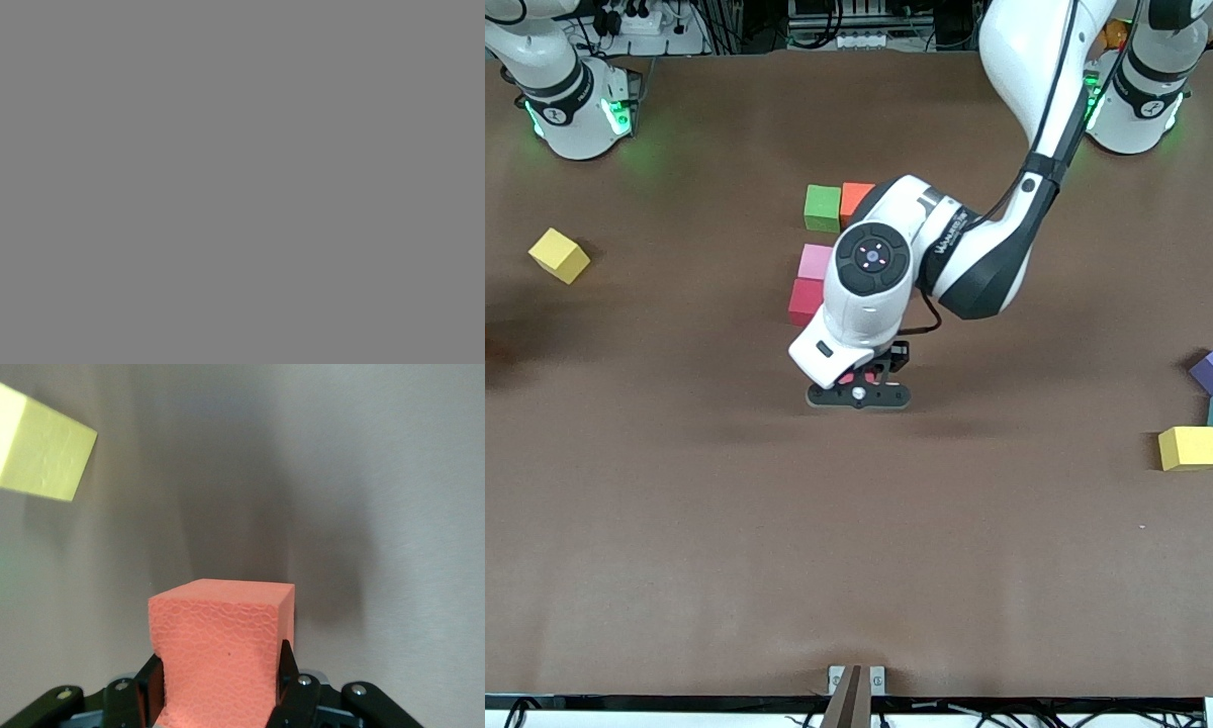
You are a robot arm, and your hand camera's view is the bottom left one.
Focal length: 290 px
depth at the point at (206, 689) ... 12.3 centimetres.
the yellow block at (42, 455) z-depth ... 21.5 centimetres.
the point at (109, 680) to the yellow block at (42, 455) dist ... 18.3 centimetres.
